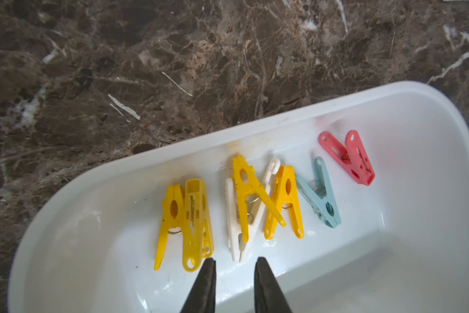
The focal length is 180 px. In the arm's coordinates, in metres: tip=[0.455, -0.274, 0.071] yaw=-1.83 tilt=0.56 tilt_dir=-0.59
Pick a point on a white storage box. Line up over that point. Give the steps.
White storage box: pixel (404, 268)
Where the gripper would land: (221, 237)
Offset right in the picture ≈ 0.156 m
Offset up in the picture ≈ -0.030 m
Picture right, in the arm's axes = (cos(yaw), sin(yaw)) = (cos(-1.83), sin(-1.83)) = (-0.256, -0.967)
Picture up, in the arm's axes = (-sin(yaw), cos(yaw)) = (0.967, -0.256)
Move = offset right * picture right + offset up * picture up = 0.156 * (-0.256, -0.967) + (-0.030) * (0.967, -0.256) = (-0.069, -0.143) m
Goal = tip + move = (0.455, -0.274) + (-0.069, -0.143) = (0.386, -0.417) m
Length of the move = sqrt((-0.069)^2 + (-0.143)^2) = 0.159 m
Already lined up (within 0.02 m)? 0.159 >= 0.02, so no
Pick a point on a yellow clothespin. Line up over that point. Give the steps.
Yellow clothespin: pixel (285, 190)
Where the gripper would land: (221, 237)
Offset right in the picture ≈ 0.049 m
Offset up in the picture ≈ 0.034 m
Picture right, in the arm's axes = (cos(yaw), sin(yaw)) = (cos(-1.83), sin(-1.83)) = (-0.256, -0.967)
Picture up, in the arm's axes = (-sin(yaw), cos(yaw)) = (0.967, -0.256)
Move = offset right * picture right + offset up * picture up = 0.049 * (-0.256, -0.967) + 0.034 * (0.967, -0.256) = (0.020, -0.056) m
Goal = tip + move = (0.455, -0.274) + (0.020, -0.056) = (0.475, -0.330) m
Length of the move = sqrt(0.020^2 + (-0.056)^2) = 0.059 m
Already lined up (within 0.02 m)? 0.059 >= 0.02, so no
